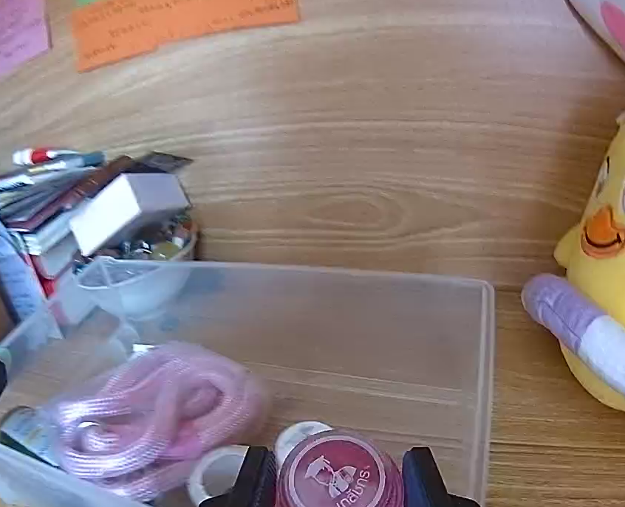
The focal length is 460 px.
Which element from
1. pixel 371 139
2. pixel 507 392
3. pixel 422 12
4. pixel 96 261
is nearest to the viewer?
pixel 507 392

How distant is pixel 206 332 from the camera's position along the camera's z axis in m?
0.30

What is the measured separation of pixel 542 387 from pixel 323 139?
9.09 inches

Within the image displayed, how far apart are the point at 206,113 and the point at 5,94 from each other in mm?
254

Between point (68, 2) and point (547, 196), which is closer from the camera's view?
point (547, 196)

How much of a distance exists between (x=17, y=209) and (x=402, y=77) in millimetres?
306

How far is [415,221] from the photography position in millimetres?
344

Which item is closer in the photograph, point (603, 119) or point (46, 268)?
point (603, 119)

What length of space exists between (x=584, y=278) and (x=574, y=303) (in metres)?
0.02

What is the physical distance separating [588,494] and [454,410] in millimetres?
91

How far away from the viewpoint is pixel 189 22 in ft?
1.05

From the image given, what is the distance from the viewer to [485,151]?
0.30 metres

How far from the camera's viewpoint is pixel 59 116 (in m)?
0.39

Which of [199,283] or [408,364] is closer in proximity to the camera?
[408,364]

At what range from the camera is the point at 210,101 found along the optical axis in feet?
1.14

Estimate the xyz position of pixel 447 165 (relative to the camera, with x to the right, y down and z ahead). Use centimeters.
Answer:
(9.6, -6.6, 31.9)

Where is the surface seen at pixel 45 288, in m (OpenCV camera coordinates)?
(-0.229, 0.019, 0.344)

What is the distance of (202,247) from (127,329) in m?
0.11

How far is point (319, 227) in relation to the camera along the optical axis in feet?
1.21

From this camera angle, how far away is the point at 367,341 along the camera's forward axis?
0.848 feet

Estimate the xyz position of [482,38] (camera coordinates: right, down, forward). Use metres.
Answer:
(0.109, -0.150, 0.270)

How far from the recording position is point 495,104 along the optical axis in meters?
0.29

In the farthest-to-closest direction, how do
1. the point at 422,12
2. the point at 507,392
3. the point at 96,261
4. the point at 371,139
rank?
1. the point at 371,139
2. the point at 96,261
3. the point at 422,12
4. the point at 507,392
